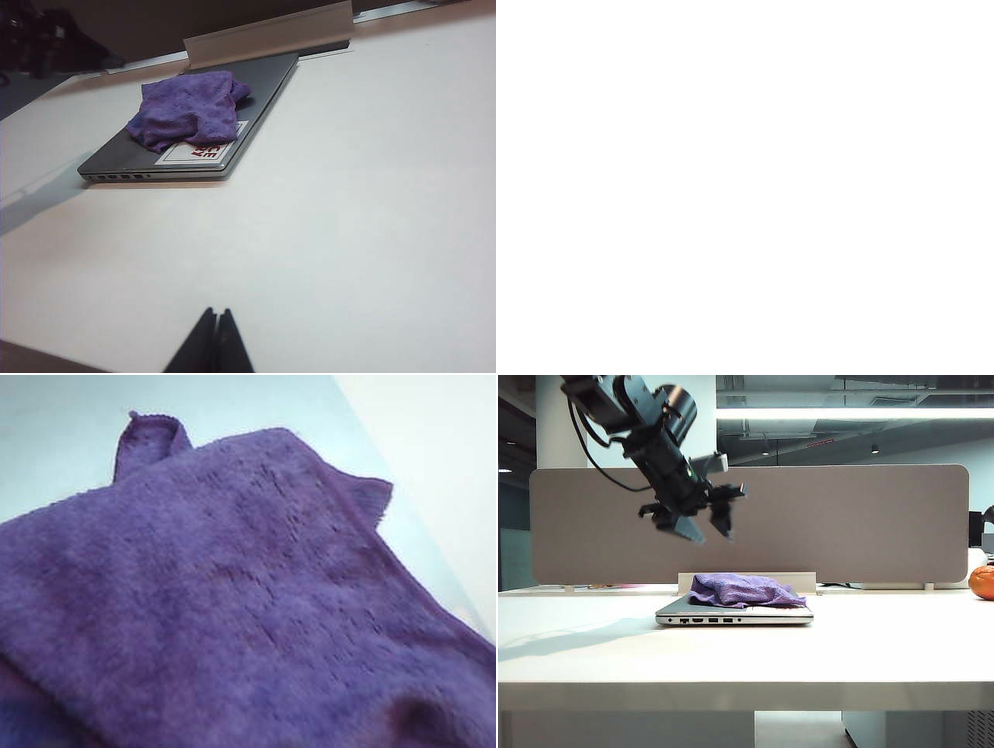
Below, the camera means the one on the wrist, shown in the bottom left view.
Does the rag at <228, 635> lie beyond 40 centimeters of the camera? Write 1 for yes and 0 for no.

0

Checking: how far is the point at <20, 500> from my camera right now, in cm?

24.4 centimeters.

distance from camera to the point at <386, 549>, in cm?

23.4 centimeters.

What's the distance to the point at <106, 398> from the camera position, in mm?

274 millimeters.

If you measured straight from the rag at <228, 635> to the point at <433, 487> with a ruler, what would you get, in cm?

16.0 centimeters.

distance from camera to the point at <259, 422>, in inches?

11.0 inches.

